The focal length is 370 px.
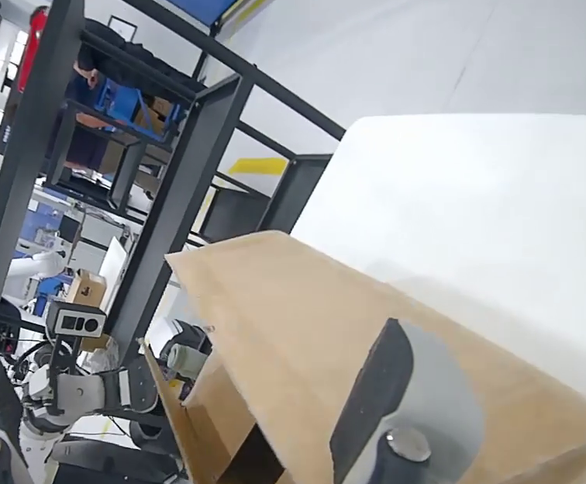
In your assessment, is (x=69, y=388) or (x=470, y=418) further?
(x=69, y=388)

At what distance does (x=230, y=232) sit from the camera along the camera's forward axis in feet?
5.755

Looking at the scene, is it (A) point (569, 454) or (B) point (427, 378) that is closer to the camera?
(B) point (427, 378)

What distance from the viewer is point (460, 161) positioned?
47.0 cm

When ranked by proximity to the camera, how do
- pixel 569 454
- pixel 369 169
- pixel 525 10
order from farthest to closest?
pixel 525 10, pixel 369 169, pixel 569 454

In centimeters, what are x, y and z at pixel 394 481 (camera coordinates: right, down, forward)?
(1.9, 4.3, 6.8)

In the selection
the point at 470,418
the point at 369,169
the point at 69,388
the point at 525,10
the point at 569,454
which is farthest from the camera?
the point at 525,10

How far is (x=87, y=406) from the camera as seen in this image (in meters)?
0.342

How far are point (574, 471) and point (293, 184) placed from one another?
1065 millimetres

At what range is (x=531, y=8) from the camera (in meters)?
1.363

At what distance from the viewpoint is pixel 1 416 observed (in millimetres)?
70

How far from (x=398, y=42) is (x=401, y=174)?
151.6 centimetres

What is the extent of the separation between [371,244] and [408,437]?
0.461 m

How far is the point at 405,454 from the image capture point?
71 millimetres

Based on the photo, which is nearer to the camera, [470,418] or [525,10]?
[470,418]

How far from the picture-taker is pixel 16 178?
0.593m

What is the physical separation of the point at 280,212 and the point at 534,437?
1.049 metres

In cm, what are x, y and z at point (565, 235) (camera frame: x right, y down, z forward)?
(21.6, -0.3, 34.8)

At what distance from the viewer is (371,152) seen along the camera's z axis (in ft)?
1.990

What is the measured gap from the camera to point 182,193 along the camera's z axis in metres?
0.803

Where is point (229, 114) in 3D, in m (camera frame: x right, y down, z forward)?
(-0.125, -0.241, 0.745)

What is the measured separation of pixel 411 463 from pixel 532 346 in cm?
30.8

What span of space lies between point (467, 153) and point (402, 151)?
9.9 cm
